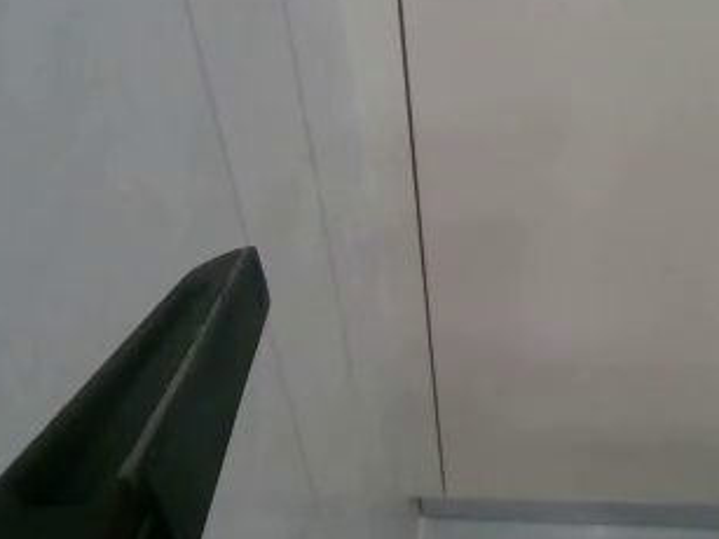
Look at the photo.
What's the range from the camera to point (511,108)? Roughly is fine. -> ~21 inches
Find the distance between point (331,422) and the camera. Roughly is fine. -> ~19 inches
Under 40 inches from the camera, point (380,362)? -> yes
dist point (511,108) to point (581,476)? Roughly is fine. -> ~16 inches
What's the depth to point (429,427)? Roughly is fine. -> ~30 inches
